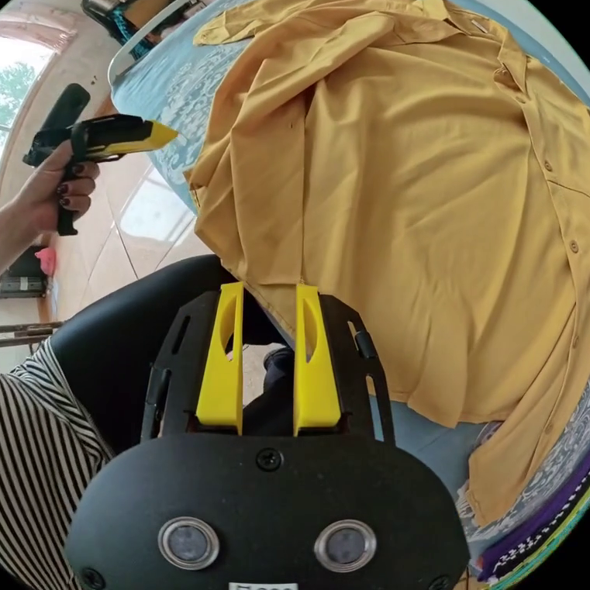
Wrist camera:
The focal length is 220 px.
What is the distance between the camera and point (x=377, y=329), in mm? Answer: The estimated depth of point (x=377, y=329) from the camera is 216 millimetres.
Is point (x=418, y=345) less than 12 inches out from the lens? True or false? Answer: True.
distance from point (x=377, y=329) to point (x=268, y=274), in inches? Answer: The vector from point (x=377, y=329) to point (x=268, y=274) has a length of 5.2 inches.
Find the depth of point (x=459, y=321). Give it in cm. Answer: Relative to the camera, point (x=459, y=321) sits at a depth of 19.3 centimetres.
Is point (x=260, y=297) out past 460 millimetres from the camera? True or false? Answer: False.
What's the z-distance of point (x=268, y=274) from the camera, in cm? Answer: Point (x=268, y=274) has a depth from the camera of 24.0 centimetres.
